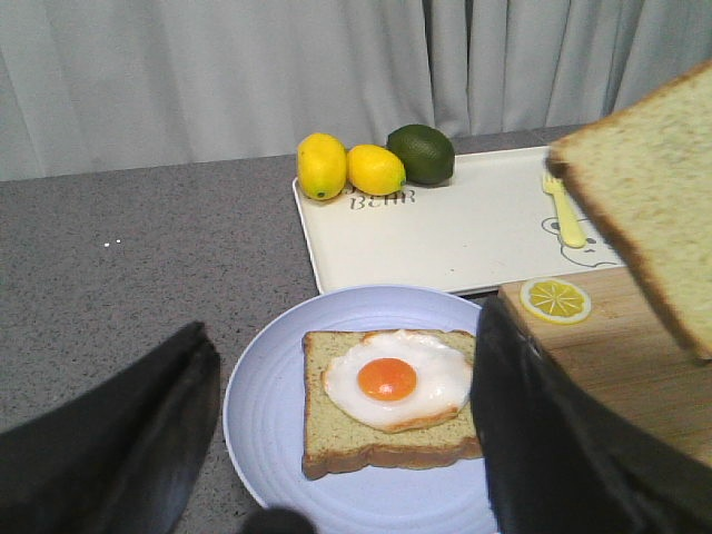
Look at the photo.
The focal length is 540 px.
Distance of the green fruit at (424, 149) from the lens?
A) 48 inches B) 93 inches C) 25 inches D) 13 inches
C
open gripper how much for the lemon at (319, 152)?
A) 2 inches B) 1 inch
A
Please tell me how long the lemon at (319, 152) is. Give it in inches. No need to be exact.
3 inches
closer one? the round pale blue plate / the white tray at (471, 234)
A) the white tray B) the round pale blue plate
B
